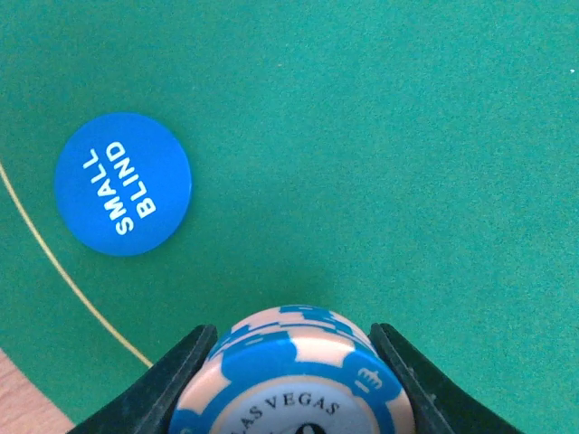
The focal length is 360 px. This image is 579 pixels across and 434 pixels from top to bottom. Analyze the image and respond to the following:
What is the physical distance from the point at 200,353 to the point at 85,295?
70mm

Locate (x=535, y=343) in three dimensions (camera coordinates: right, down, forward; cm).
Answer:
(8.2, 4.1, 11.6)

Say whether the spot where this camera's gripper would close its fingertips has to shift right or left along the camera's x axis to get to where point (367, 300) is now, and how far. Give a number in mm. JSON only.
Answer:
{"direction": "right", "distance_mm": 26}

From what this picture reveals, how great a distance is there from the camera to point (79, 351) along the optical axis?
127 millimetres

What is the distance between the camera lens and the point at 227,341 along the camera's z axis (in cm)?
6.9

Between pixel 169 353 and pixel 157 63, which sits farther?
pixel 157 63

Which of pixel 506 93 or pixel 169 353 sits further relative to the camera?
pixel 506 93

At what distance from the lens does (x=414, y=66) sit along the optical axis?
117mm

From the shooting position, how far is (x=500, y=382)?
11.7 centimetres

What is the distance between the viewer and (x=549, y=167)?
0.114 m

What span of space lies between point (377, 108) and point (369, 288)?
6.1cm

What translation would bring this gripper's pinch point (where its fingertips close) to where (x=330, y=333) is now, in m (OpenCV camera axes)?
(0.007, -0.014, -0.030)

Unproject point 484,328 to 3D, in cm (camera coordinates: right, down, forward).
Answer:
(6.6, 3.7, 11.7)

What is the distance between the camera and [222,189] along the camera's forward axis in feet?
0.400

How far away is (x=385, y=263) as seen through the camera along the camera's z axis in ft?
0.389

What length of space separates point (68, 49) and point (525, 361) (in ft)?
0.625

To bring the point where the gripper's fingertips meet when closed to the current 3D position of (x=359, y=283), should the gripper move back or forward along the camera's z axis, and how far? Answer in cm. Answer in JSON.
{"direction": "forward", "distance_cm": 2.4}

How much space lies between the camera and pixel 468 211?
0.382 ft

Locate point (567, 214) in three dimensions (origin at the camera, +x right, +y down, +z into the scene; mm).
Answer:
(92, -1, 114)

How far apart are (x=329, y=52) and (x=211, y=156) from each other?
0.175ft

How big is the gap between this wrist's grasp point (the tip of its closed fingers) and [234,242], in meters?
0.042

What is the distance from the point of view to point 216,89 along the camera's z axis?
121mm

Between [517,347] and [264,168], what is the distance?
0.103 metres

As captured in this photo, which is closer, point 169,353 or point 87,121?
point 169,353

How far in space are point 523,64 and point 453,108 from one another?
26mm
